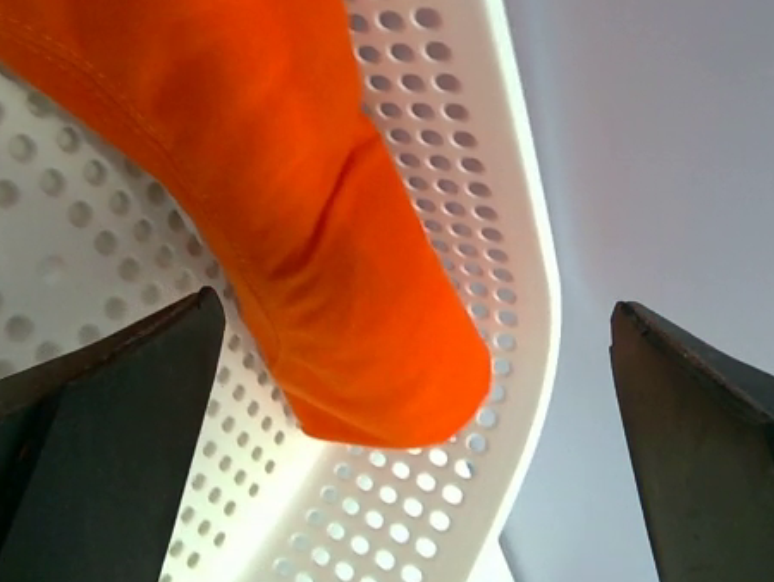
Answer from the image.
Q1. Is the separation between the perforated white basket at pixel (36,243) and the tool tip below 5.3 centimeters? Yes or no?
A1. no

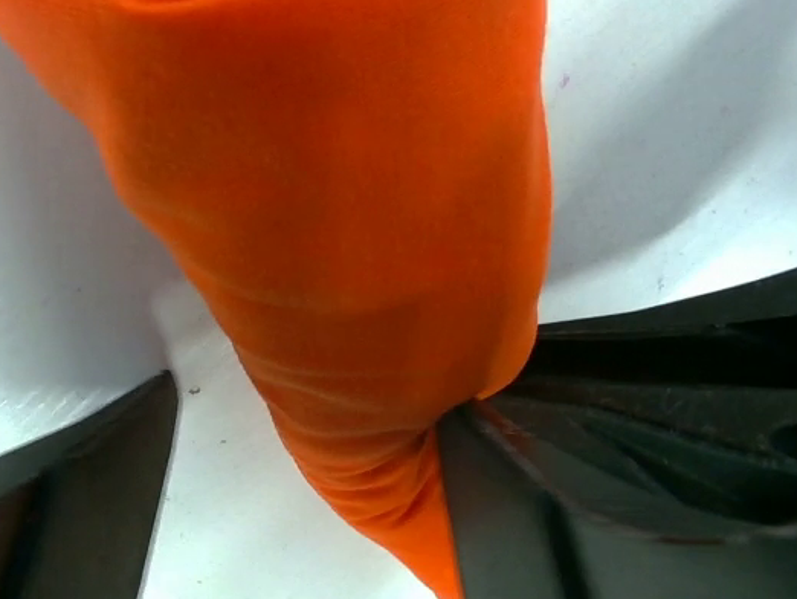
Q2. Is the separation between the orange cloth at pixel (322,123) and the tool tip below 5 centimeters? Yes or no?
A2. no

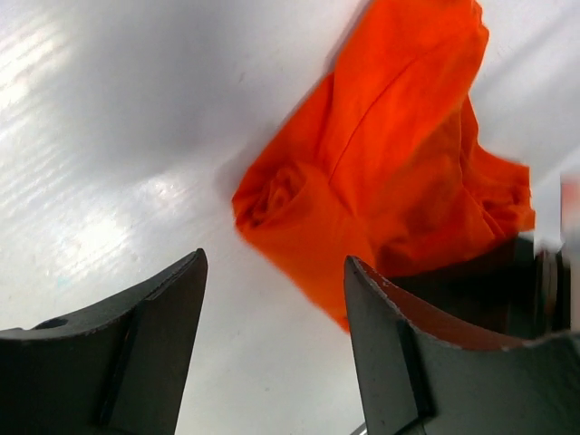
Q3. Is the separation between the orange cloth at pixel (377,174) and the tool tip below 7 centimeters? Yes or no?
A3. no

